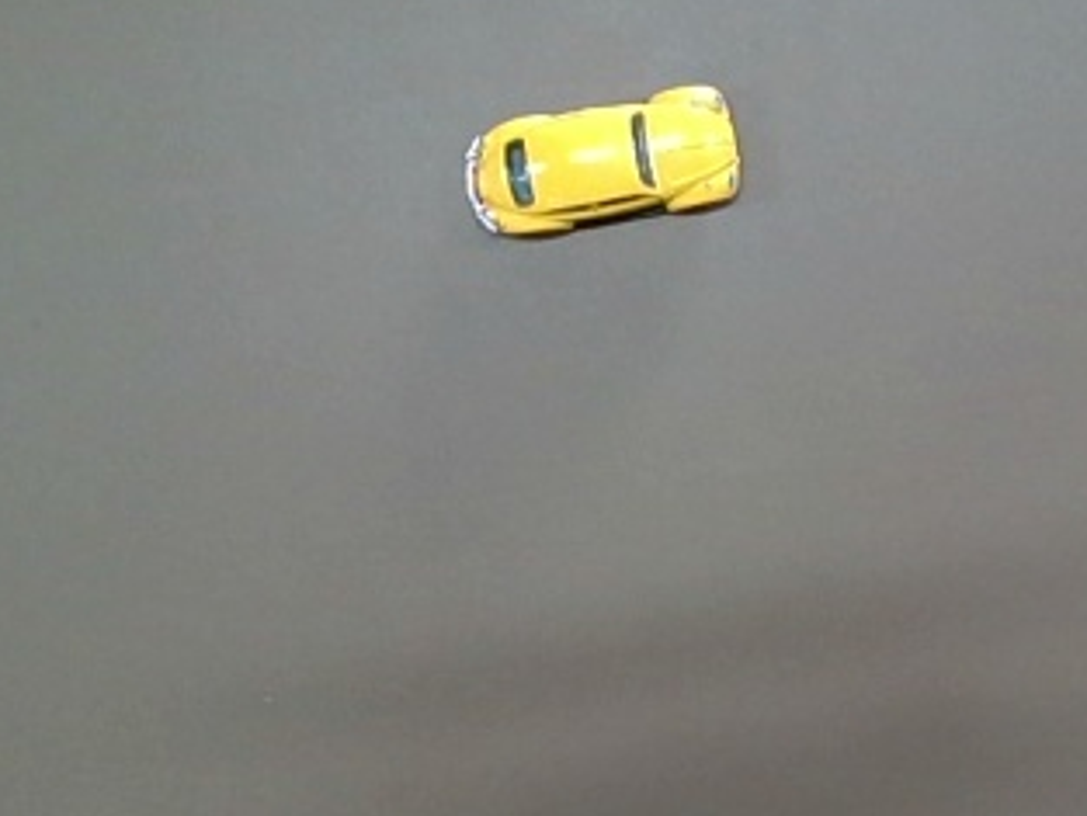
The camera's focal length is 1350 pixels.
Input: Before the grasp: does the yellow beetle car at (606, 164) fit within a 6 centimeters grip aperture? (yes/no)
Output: Yes.
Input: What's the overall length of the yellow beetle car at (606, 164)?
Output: Approx. 11.0 centimeters.
